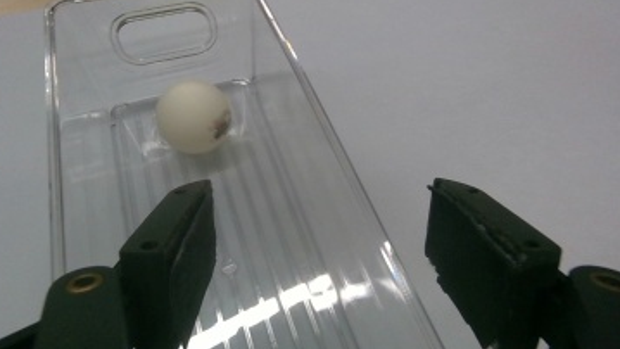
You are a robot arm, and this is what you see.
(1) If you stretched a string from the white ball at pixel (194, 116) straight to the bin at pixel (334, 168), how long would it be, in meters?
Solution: 0.084
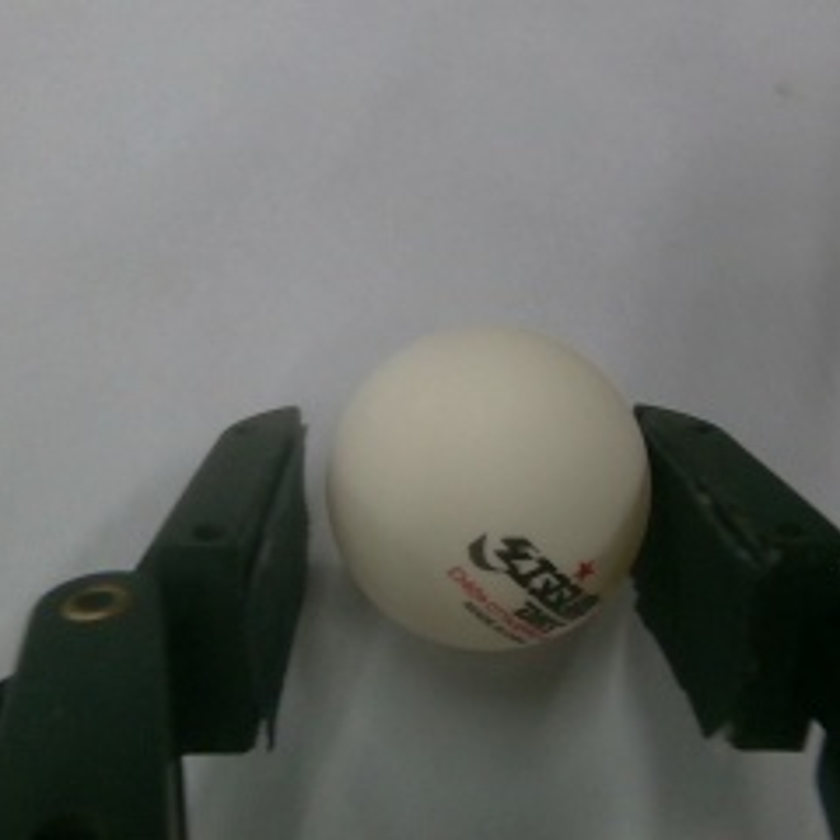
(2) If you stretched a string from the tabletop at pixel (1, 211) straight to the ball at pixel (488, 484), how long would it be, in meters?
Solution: 0.117
